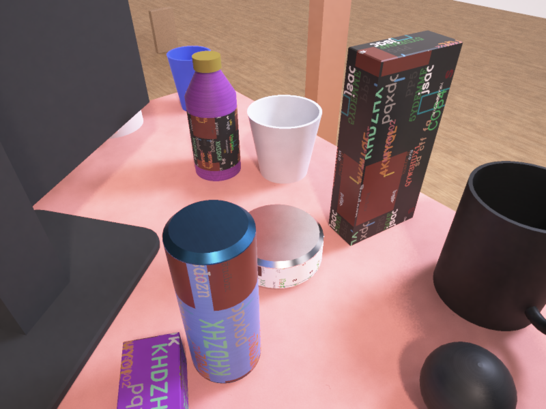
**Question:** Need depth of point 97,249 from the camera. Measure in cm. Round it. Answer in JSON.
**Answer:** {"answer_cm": 38}

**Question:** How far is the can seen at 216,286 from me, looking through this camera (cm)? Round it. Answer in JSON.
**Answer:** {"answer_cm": 22}

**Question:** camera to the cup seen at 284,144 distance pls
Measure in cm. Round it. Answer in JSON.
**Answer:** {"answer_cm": 44}

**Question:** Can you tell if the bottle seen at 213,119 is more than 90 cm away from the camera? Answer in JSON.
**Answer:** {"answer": false}

